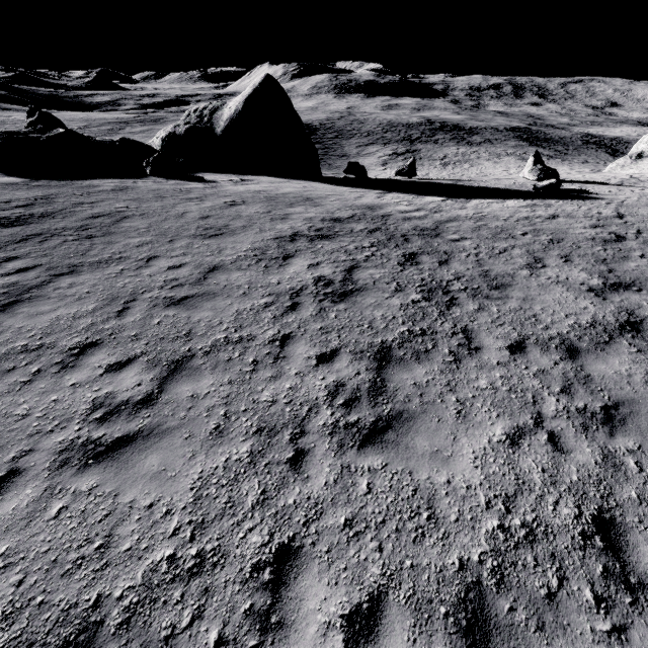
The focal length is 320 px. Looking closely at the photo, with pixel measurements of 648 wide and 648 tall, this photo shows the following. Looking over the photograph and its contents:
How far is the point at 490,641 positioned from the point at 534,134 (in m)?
94.0

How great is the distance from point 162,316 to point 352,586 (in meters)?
6.59

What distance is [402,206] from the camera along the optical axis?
15781 millimetres

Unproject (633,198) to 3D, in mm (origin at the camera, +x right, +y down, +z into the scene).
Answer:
(15902, -6428, 16656)

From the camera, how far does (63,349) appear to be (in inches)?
264

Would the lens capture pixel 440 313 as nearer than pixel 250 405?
No

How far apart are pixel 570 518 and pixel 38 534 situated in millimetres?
6809

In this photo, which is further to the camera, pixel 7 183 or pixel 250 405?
pixel 7 183

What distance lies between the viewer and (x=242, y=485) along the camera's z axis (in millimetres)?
4562

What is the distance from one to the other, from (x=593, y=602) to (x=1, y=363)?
9.98 metres

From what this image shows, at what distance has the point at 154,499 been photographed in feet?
14.4

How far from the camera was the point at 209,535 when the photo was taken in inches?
160

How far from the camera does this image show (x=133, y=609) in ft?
11.4

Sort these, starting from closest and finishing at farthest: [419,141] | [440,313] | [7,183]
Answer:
[440,313], [7,183], [419,141]

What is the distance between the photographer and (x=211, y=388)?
5984 millimetres

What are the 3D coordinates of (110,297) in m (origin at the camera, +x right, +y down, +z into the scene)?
(-5.44, -0.68, 8.27)

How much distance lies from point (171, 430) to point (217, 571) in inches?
88.6

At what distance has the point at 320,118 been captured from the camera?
2763 inches

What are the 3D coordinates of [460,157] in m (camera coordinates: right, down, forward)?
(21.20, -25.93, 50.44)

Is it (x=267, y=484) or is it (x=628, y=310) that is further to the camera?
(x=628, y=310)

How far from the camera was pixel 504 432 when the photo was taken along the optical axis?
532 centimetres

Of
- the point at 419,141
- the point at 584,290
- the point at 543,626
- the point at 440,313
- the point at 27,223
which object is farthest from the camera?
the point at 419,141

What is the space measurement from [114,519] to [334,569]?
2872 millimetres
